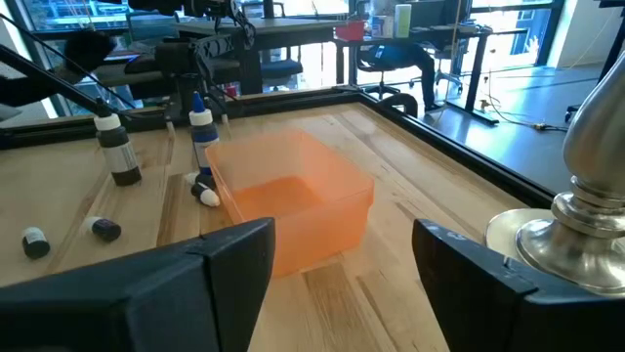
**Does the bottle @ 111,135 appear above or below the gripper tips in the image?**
above

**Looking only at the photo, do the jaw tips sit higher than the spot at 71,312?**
yes

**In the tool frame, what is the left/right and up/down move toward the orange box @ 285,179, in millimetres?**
left: 57 mm / down: 97 mm

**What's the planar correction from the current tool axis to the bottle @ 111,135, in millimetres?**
left: 275 mm / down: 35 mm

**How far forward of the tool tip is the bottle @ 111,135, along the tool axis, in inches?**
11.6 in

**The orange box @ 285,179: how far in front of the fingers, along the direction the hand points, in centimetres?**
30.1 cm

